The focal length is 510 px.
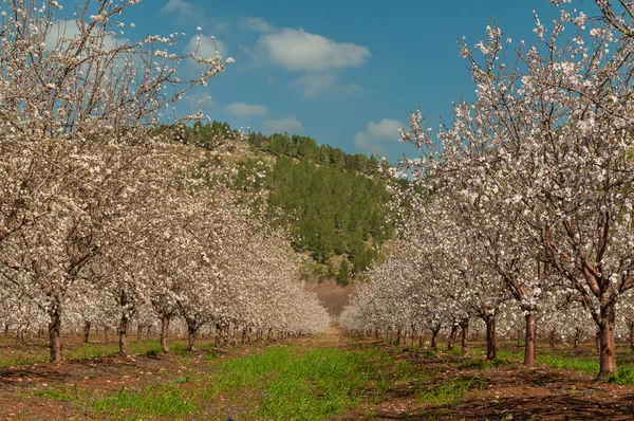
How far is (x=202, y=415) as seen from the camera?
12.6 m

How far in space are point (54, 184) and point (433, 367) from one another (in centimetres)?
1712

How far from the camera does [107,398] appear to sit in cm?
1288

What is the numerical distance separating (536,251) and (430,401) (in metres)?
5.38

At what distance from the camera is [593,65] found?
501 inches

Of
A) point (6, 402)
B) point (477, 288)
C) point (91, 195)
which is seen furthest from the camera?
point (477, 288)

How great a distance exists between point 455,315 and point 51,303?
16527mm

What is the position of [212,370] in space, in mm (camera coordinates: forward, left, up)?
(22266, 4537, -6979)

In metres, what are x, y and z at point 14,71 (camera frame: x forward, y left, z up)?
(12.43, 7.37, 3.38)

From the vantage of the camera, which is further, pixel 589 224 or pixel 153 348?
pixel 153 348

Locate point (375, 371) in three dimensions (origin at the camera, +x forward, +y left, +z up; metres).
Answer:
(24.61, -2.83, -7.76)

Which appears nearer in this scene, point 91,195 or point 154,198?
point 91,195

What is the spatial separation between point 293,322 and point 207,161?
4866cm

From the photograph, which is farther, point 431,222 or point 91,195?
point 431,222

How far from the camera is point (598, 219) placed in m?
12.5

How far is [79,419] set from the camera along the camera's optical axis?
1091cm

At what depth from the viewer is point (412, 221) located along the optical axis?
74.0 feet

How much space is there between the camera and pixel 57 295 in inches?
634

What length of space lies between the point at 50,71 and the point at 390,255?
133ft

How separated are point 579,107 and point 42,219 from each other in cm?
1350

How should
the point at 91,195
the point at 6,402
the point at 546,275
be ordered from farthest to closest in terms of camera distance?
the point at 546,275
the point at 91,195
the point at 6,402

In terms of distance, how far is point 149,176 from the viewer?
51.2 feet

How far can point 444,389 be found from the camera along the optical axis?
51.6 ft
